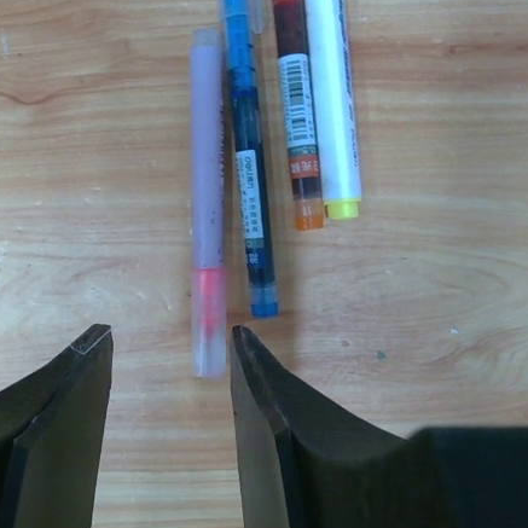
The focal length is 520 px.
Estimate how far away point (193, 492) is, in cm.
20.0
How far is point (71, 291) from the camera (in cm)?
19.8
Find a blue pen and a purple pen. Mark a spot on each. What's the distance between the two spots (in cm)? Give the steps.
Blue pen: at (259, 270), depth ~ 18.0 cm
Purple pen: at (206, 52), depth ~ 17.4 cm
Offset in the image plane ~ 7.5 cm
Depth offset = 18.0 - 17.4 = 0.6 cm
Distance = sqrt(offset in the image plane**2 + depth offset**2) = sqrt(7.5**2 + 0.6**2) = 7.5 cm
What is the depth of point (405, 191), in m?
0.179
